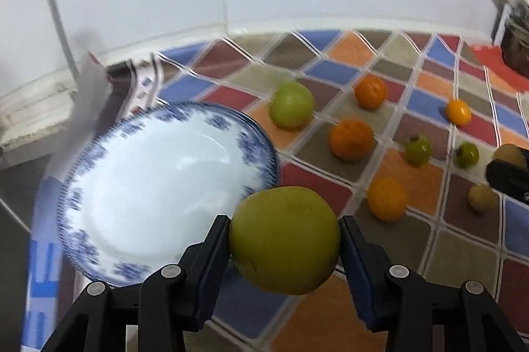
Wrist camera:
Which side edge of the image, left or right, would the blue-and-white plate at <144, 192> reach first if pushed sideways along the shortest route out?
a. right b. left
b
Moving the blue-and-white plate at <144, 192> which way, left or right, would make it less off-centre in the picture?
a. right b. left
a
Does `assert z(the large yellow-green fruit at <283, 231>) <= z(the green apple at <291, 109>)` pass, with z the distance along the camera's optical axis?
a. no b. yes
b
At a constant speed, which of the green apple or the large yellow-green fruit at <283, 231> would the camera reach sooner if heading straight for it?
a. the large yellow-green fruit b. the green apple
a
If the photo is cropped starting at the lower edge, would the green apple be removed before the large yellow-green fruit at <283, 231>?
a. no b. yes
a
